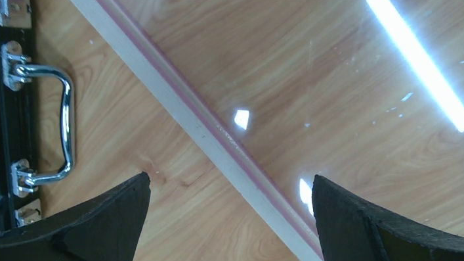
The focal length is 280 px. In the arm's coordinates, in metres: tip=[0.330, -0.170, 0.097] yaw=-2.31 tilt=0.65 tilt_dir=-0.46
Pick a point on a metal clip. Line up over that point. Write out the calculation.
Metal clip: at (13, 4)
Spot straight below the gripper: (251, 141)
Gap right in the image ≈ -0.170 m
Gap up in the image ≈ 0.100 m
Image right, in the arm's axes = (cos(yaw), sin(yaw)) = (cos(-2.31), sin(-2.31)) = (-0.674, -0.739)
Image up, in the arm's axes = (-sin(yaw), cos(yaw)) = (0.739, -0.674)
Move = gap right * image right + gap up * image up = -0.170 * (-0.674, -0.739) + 0.100 * (0.739, -0.674) = (0.188, 0.058) m
Goal = tip + move = (0.330, -0.170) + (0.188, 0.058) = (0.518, -0.112) m
Length of the move = sqrt(0.188^2 + 0.058^2) = 0.197 m
Lined up already (within 0.02 m)? 0.197 >= 0.02, so no
